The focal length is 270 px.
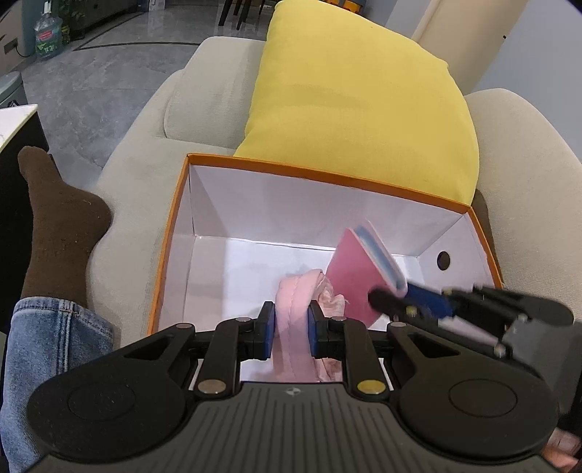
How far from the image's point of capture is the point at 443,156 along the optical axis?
0.360 metres

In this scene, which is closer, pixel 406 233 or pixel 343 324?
pixel 343 324

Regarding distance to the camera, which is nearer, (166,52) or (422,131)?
(422,131)

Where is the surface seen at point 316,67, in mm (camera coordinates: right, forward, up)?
(33, 323, 246)

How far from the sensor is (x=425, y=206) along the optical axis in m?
0.266

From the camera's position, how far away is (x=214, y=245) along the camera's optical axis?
0.277 meters

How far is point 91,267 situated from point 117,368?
0.810 feet

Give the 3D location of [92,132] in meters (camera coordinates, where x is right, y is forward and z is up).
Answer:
(-0.827, 0.819, 0.456)

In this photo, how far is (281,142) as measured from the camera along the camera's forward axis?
315mm

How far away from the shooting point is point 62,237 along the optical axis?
0.684 ft

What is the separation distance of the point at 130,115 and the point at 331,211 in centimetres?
110.5

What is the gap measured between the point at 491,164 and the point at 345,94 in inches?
12.55

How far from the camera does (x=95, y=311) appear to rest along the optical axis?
21.3 centimetres

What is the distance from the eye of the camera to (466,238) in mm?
267

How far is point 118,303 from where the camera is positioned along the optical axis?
0.743 feet

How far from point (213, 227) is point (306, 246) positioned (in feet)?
0.345

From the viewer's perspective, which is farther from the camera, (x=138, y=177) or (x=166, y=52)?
(x=166, y=52)

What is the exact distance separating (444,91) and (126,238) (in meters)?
0.539

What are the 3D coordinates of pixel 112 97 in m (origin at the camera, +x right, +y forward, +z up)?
(-0.876, 0.952, 0.703)

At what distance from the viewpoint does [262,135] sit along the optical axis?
1.035 feet

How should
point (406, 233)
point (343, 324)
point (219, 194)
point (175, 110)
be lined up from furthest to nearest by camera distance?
point (175, 110) > point (406, 233) > point (219, 194) > point (343, 324)

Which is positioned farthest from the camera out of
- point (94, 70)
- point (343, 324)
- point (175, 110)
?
point (94, 70)

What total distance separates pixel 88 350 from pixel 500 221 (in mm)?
575
